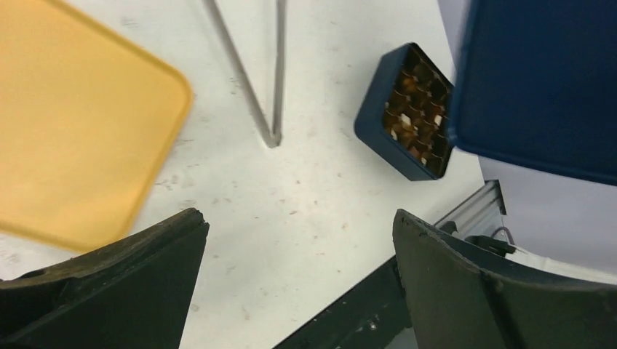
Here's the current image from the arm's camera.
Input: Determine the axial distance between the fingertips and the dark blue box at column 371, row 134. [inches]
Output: Around 11.5 in
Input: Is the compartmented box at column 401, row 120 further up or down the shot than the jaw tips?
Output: Up
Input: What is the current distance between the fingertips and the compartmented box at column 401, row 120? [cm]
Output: Around 42.7 cm
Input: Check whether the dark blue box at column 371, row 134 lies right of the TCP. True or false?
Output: True
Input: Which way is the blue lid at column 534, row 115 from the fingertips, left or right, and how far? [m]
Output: Right: 0.210 m
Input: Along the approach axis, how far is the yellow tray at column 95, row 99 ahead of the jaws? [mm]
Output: Around 188 mm
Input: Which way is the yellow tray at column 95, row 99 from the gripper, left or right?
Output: Left
